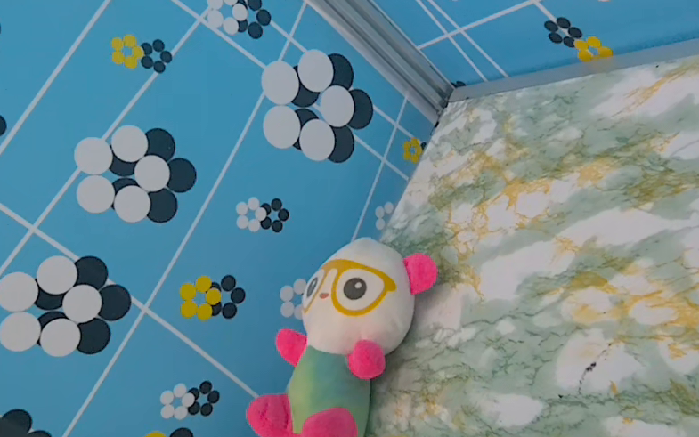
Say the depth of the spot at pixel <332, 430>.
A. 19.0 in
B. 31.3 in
A
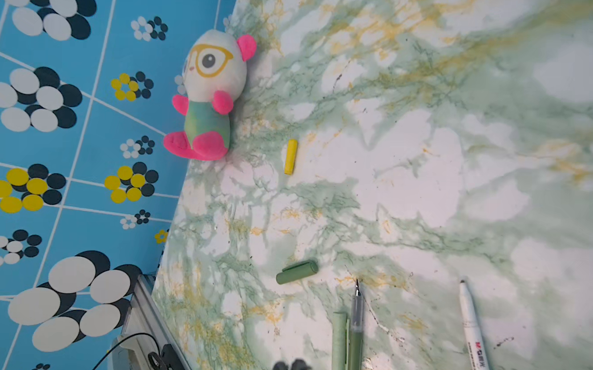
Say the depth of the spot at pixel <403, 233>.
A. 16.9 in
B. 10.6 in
B
